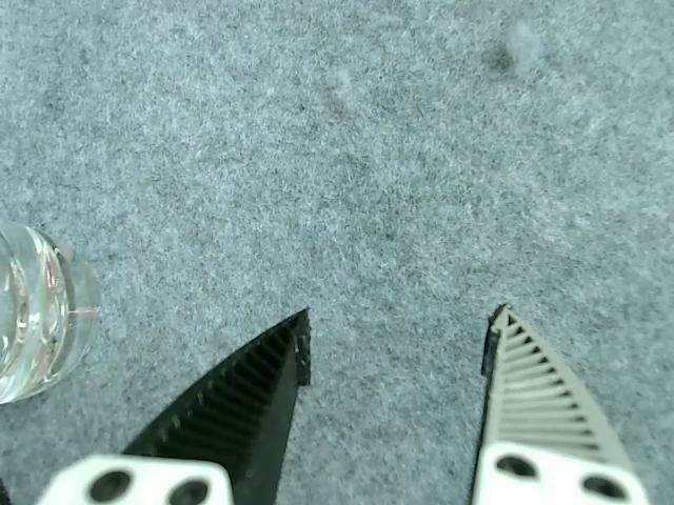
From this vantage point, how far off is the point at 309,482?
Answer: Around 16.0 cm
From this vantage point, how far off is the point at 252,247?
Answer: Around 17.8 cm
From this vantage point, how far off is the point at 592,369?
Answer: Around 15.2 cm
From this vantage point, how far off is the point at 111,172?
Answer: Around 19.3 cm
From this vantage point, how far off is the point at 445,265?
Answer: Around 16.5 cm
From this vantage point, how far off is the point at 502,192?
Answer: Around 16.6 cm
